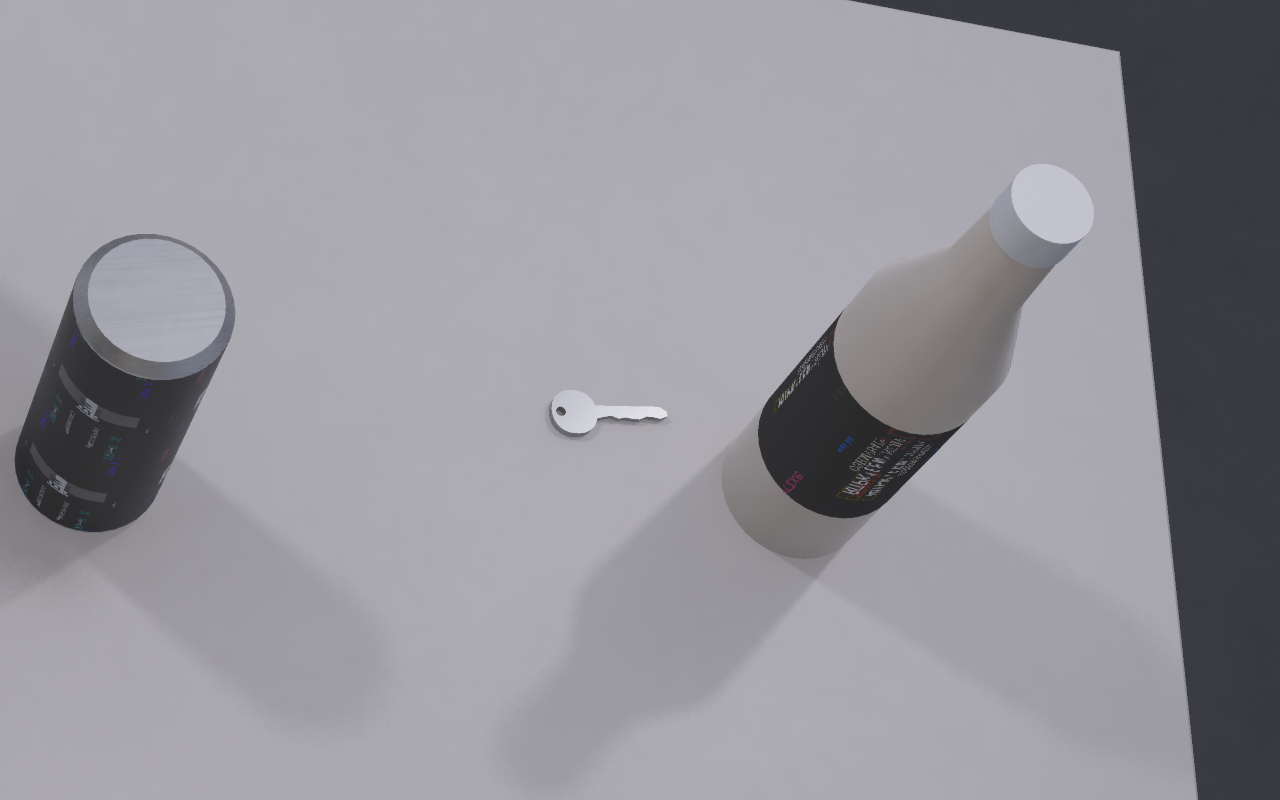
(1) The key seen at [589, 414] is how far from the camera?
Solution: 114.9 cm
(2) Estimate the distance between the camera and the bottle seen at [899, 372].
Solution: 103.3 cm
(3) Now find how far pixel [153, 771] is from the bottle seen at [899, 372].
Solution: 29.4 cm
